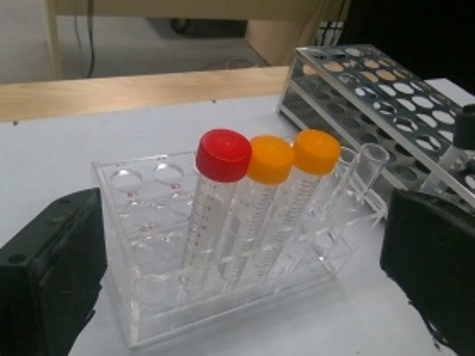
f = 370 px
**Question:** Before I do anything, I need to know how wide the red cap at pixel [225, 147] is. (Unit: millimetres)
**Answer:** 19 mm

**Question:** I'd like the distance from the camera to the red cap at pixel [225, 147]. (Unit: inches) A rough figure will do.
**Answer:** 6 in

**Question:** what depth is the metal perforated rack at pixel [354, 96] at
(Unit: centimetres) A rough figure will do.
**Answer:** 31 cm

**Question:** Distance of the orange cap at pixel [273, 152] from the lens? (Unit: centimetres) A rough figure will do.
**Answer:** 15 cm

